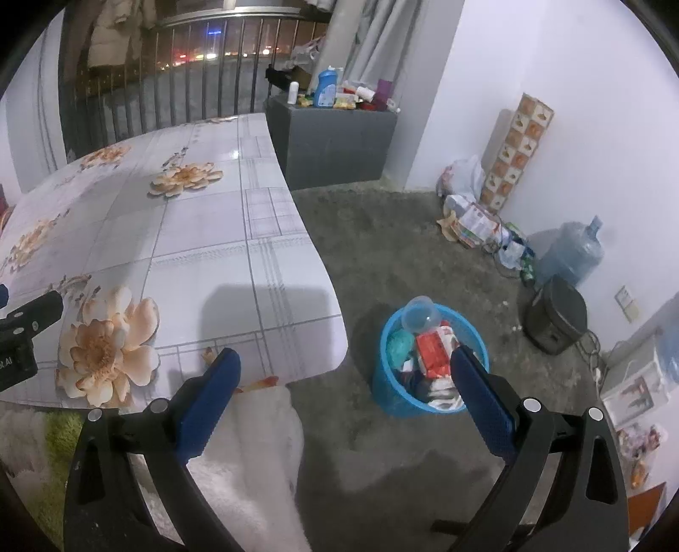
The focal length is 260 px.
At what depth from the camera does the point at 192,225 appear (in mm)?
228

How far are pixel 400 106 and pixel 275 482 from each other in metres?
1.497

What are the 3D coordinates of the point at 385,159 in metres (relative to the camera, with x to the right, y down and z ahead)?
(0.196, -0.627, 1.245)

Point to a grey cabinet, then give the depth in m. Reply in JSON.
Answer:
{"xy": [335, 139], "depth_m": 1.020}

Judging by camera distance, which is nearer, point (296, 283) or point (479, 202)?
point (296, 283)

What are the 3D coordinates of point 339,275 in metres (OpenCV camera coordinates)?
(-0.027, -0.014, 0.839)

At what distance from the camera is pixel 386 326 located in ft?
1.660

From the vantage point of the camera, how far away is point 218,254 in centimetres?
20.6

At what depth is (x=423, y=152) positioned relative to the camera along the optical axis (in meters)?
1.172

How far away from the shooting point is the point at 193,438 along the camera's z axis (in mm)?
60

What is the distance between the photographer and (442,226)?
1.140m

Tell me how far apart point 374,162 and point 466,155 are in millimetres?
559

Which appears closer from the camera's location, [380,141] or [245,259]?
[245,259]

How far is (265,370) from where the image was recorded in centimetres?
15.7

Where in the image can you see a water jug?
[568, 250]

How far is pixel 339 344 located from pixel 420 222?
1.063m

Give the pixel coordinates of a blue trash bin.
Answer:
[388, 394]

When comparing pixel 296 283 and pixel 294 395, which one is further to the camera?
pixel 294 395

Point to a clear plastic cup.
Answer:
(419, 314)

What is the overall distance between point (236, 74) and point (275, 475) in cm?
250.4

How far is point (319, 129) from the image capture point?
0.943 metres

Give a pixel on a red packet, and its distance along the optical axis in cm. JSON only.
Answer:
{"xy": [432, 350], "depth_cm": 50.3}

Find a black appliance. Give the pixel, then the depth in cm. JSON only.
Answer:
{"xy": [556, 316], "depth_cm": 68.1}
